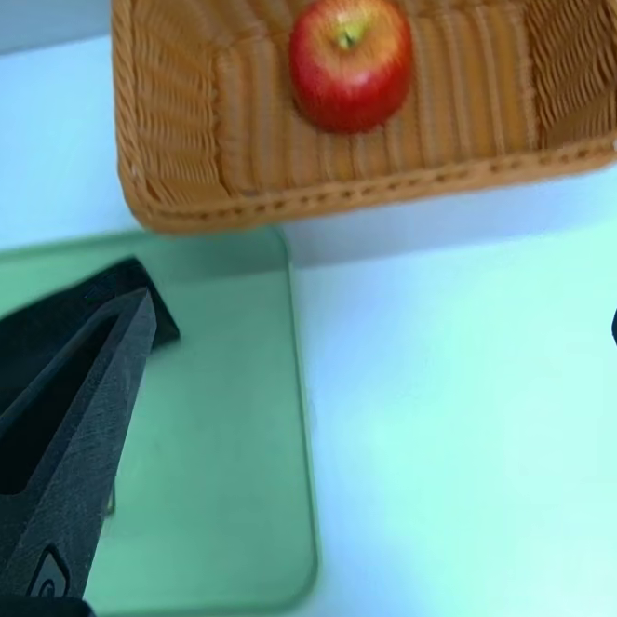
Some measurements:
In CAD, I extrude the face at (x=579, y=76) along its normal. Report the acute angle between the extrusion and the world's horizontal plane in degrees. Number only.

16

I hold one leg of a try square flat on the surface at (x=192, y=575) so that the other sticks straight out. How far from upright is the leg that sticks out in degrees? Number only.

1

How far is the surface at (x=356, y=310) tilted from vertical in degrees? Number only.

90

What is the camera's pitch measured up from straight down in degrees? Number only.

15

